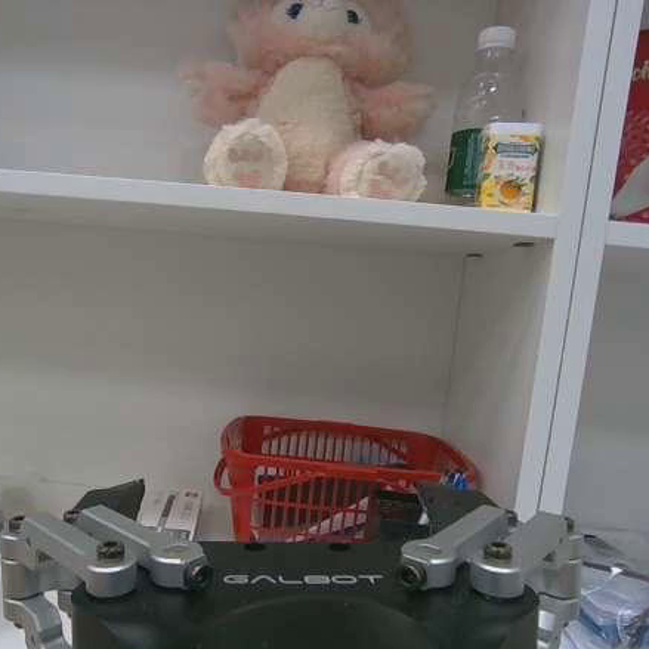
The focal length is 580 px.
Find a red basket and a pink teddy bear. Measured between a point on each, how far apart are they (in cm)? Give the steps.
Red basket: at (302, 481), depth ≈ 52.2 cm
Pink teddy bear: at (315, 114), depth ≈ 54.1 cm
Gap in the image plane ≈ 33.9 cm
Depth gap = 54.1 - 52.2 = 1.9 cm
Distance = √(gap in the image plane² + depth gap²) = √(33.9² + 1.9²) = 34.0 cm
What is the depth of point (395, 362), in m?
0.689
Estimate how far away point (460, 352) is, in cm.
65.5
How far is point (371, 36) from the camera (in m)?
0.568
